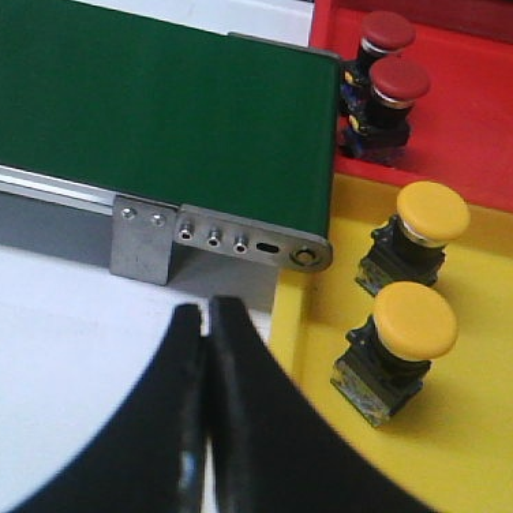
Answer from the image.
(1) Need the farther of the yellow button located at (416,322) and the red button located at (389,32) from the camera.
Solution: the red button
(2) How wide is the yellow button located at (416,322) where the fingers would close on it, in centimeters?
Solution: 3.7 centimeters
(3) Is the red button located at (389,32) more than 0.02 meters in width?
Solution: yes
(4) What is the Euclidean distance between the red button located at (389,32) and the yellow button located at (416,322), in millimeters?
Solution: 225 millimeters
